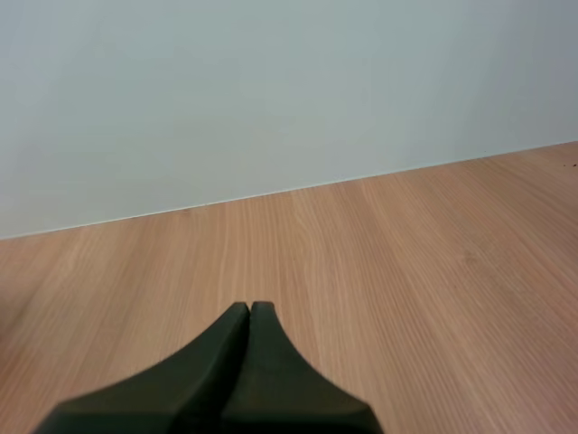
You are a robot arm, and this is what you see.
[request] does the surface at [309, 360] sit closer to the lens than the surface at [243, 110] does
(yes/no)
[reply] yes
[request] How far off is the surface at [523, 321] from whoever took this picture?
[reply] roughly 0.244 meters
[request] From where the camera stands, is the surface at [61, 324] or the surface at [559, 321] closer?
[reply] the surface at [559, 321]
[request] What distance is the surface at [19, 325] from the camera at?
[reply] roughly 0.313 meters
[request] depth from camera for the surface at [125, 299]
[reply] roughly 0.321 meters
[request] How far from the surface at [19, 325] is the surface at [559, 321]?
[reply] roughly 0.439 meters
